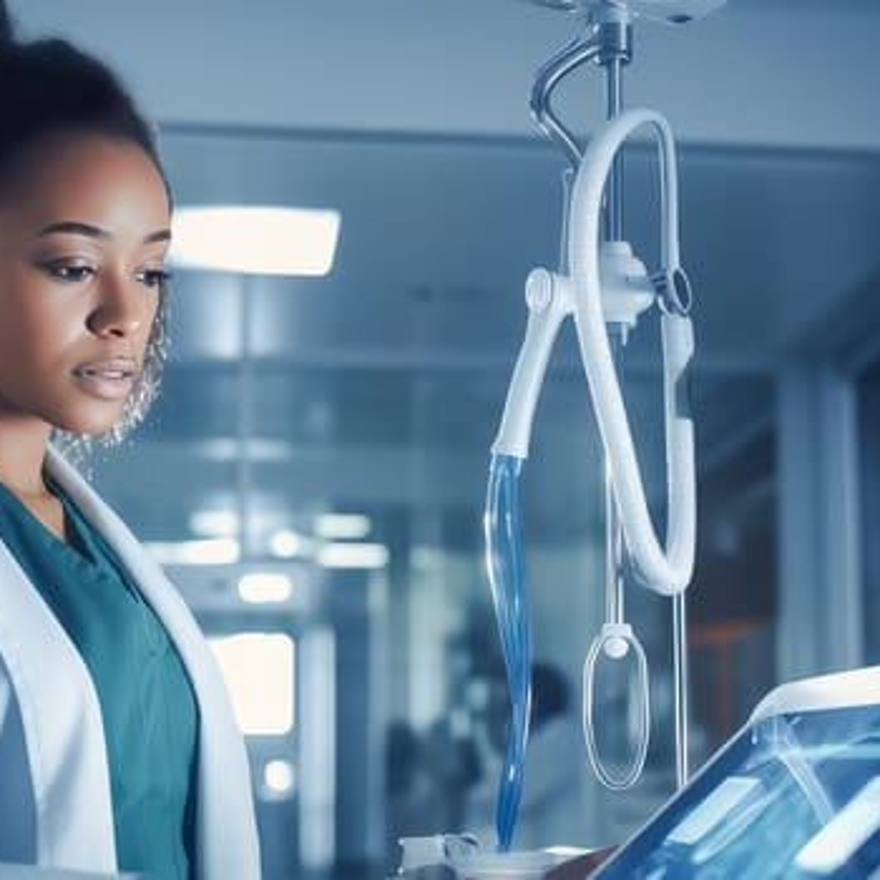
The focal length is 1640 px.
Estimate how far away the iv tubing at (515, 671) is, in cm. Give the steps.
Opposite edges: (498, 452), (510, 846)
Actual size ≈ 26.3 cm
Size in pixels = √((510 - 498)² + (846 - 452)²) = 394 px
Depth = focal length · actual size / size in pixels = 1640 · 26.3 / 394 = 109.5 cm
